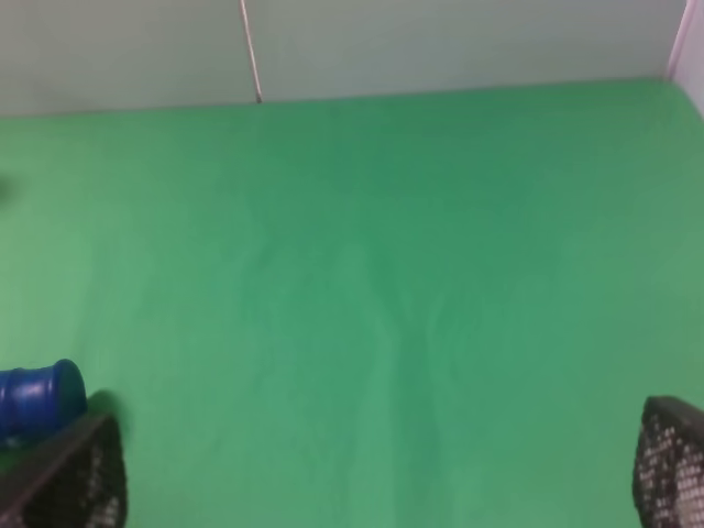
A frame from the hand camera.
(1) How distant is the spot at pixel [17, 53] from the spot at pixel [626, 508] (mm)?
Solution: I get 649 millimeters.
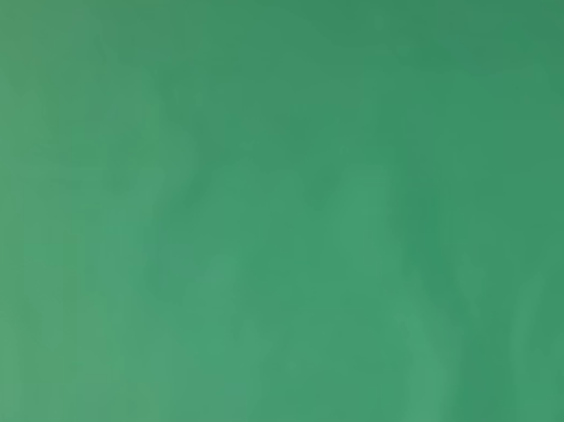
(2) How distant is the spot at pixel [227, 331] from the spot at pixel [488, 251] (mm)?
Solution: I get 105 millimeters.
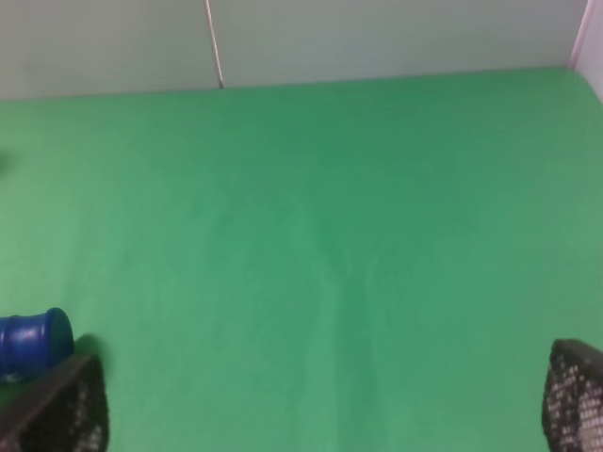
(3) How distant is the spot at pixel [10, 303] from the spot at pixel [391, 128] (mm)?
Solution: I get 410 millimeters.
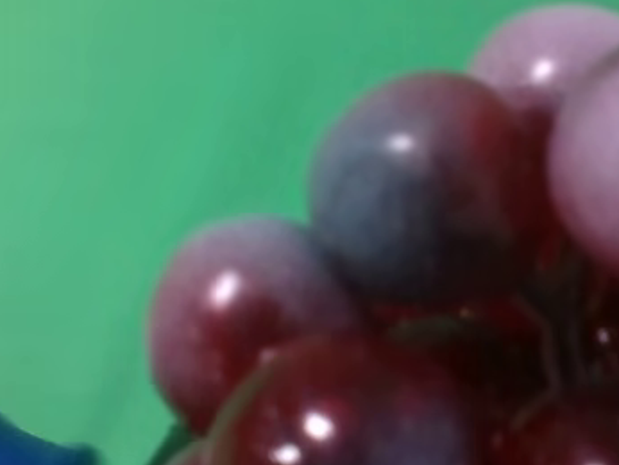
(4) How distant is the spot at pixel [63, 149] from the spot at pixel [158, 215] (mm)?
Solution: I get 42 millimeters.
